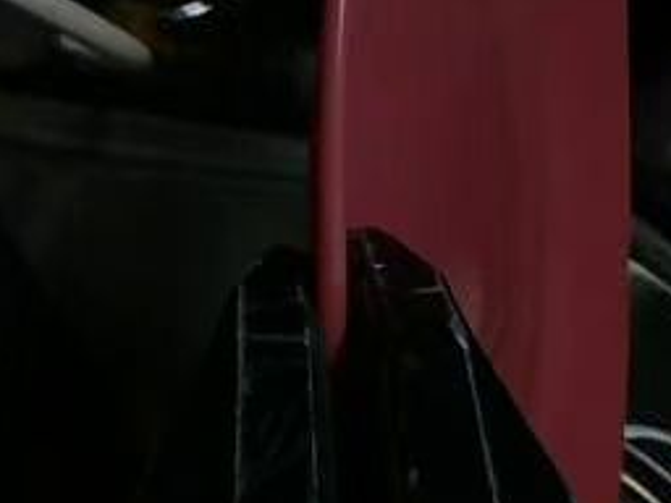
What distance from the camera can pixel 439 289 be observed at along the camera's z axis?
0.298ft

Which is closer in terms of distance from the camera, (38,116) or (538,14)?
(538,14)

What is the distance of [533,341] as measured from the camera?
24.5 centimetres

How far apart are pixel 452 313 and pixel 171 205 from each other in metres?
0.38

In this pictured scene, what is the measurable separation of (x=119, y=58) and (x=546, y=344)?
203 millimetres

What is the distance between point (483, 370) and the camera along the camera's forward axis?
0.274 ft

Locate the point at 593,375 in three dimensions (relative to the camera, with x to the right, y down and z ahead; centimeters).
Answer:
(5.9, 2.8, 25.5)

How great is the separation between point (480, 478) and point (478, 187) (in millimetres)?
146

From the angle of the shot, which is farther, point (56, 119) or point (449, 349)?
point (56, 119)

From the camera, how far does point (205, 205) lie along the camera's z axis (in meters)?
0.47

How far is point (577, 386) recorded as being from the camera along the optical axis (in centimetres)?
25.1

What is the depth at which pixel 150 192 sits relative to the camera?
45.0cm

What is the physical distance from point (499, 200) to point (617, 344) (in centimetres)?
5.4

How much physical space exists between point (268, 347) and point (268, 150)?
44.8 cm

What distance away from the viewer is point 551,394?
0.806 feet

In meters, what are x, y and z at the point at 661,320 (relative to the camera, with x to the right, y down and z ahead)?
(0.202, 0.042, 0.689)

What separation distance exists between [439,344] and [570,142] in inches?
7.06

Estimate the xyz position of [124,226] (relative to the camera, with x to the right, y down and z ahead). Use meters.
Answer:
(-0.084, -0.010, 0.422)

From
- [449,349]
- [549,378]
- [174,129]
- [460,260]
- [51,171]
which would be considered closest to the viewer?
[449,349]

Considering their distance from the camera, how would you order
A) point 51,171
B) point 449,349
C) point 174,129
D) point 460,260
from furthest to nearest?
point 174,129, point 51,171, point 460,260, point 449,349

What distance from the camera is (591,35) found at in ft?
0.82

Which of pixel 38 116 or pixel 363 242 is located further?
pixel 38 116

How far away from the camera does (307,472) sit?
0.241 feet
